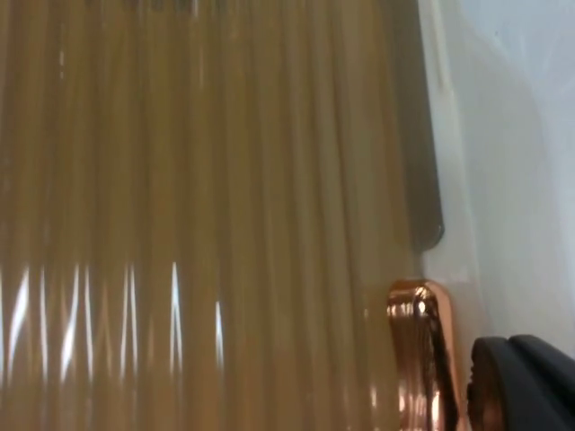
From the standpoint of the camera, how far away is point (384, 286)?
0.507 feet

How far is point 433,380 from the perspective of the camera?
14.4 centimetres

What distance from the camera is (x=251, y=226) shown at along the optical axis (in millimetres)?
156

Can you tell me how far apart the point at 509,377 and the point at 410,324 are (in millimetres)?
52

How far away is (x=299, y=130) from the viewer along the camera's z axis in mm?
165

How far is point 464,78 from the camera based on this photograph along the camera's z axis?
177mm

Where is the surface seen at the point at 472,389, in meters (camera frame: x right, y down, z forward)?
(0.039, 0.035, 0.119)

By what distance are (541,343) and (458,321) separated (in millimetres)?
39

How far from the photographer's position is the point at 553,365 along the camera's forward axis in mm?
102

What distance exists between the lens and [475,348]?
0.381ft

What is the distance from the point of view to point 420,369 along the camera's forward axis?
146 millimetres

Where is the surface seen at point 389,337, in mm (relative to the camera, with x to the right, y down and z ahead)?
(27, 31, 151)

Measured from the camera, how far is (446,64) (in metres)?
0.170

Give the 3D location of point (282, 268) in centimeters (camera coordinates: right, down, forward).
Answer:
(-0.2, 1.2, 15.3)

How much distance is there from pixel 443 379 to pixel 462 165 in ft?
0.204
